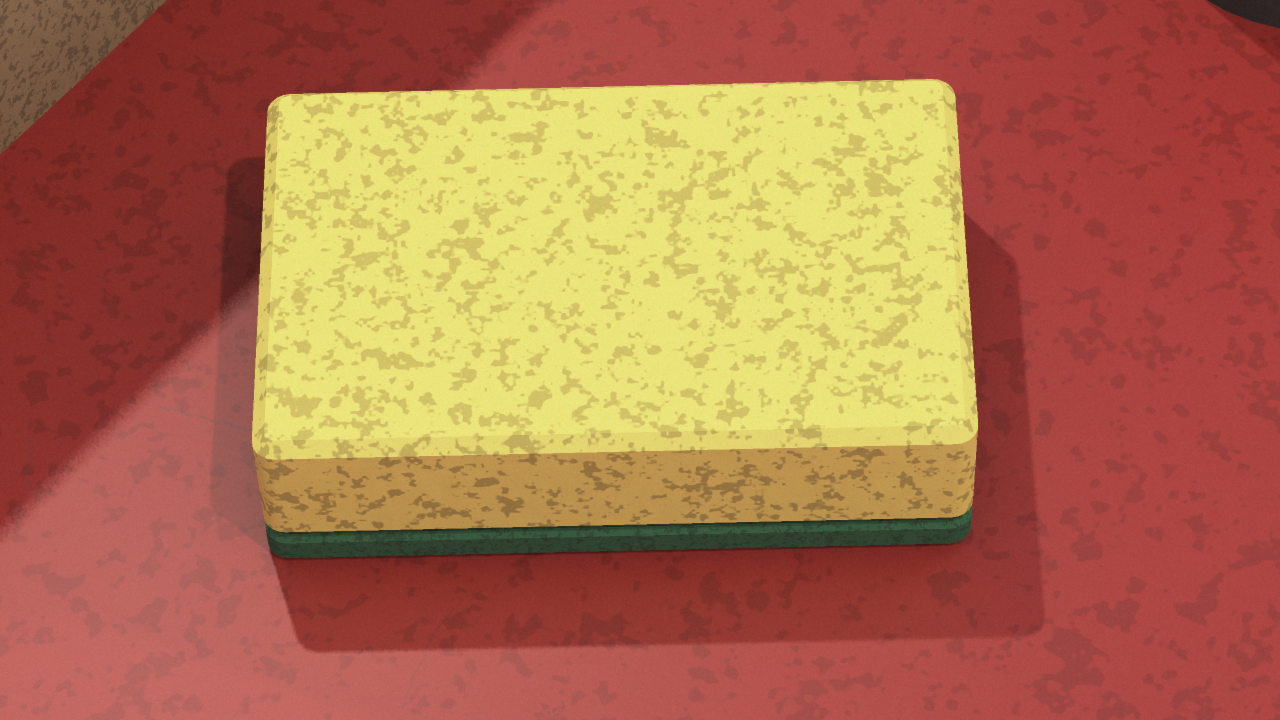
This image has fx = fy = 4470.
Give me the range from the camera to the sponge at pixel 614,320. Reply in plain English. Estimated at 66.7 cm.
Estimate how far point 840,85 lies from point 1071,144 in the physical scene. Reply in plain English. 4.9 cm
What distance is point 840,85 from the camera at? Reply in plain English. About 69.2 cm from the camera.
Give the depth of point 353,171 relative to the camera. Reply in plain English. 68.4 cm from the camera.
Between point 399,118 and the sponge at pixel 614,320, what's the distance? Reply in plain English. The distance is about 5.2 cm.
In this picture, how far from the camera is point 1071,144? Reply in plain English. The camera is 72.2 cm from point 1071,144.
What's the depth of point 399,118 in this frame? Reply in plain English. Approximately 69.0 cm.
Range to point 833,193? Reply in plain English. It's about 68.0 cm away.
